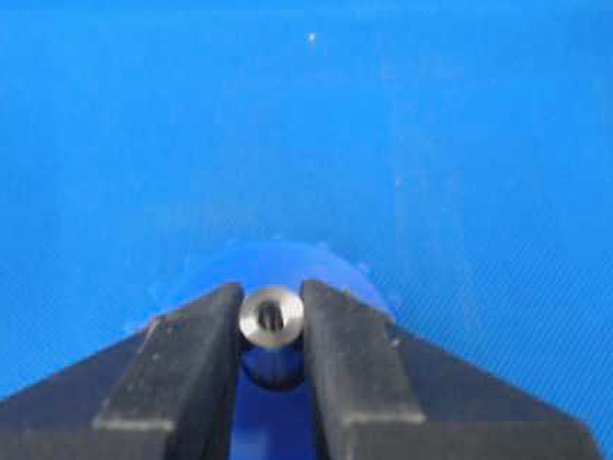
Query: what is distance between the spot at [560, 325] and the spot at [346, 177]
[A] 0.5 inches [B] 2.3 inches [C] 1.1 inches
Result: B
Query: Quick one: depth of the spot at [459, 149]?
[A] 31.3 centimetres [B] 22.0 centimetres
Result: B
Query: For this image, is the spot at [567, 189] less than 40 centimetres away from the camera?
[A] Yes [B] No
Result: A
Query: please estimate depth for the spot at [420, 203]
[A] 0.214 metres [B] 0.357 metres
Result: A
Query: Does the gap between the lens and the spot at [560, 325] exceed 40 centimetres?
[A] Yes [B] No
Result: B
